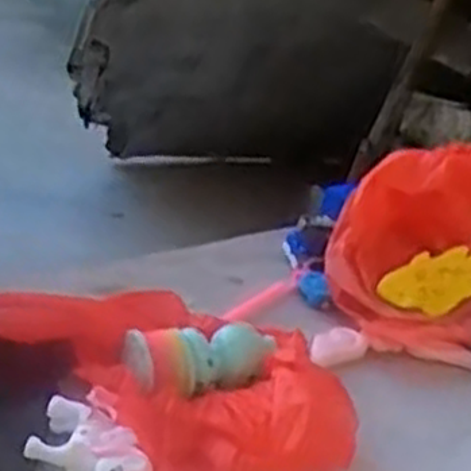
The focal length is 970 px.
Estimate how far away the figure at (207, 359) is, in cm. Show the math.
Edges: (121, 359), (275, 347)
True size ≈ 11.1 cm
Size in pixels = √((275 - 121)² + (359 - 347)²) = 154 px
Distance from the camera = focal length · true size / size in pixels = 970 · 11.1 / 154 = 69.9 cm
